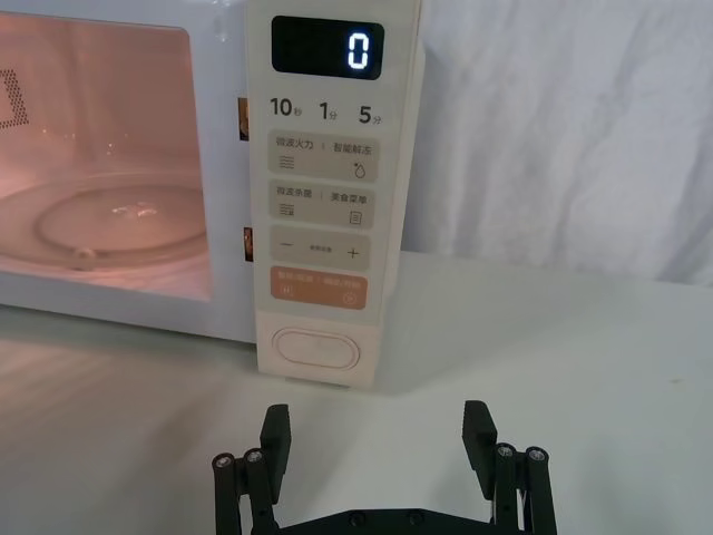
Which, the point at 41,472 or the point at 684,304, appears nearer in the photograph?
the point at 41,472

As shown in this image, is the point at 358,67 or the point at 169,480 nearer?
the point at 358,67

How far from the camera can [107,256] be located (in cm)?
35.6

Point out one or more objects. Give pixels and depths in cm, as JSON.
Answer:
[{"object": "orange key", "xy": [322, 289], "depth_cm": 26.1}, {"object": "button", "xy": [319, 349], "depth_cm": 28.3}]

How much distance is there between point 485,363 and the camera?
1.140 ft

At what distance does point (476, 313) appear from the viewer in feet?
1.34

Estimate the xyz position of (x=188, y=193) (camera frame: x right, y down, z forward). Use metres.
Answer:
(-0.186, -0.086, 0.490)

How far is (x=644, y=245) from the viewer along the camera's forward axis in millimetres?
547

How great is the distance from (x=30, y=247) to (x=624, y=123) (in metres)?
0.60

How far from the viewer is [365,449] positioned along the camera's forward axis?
26.9 centimetres

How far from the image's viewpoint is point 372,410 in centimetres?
29.6

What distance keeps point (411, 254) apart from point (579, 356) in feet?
0.68

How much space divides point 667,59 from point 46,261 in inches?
24.55

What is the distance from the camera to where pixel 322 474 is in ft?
0.82

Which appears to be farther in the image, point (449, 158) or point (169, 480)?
point (449, 158)

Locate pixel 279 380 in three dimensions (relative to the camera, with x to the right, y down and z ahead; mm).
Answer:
(-54, 79, 313)

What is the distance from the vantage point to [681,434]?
0.30 m

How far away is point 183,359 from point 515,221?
1.396 ft
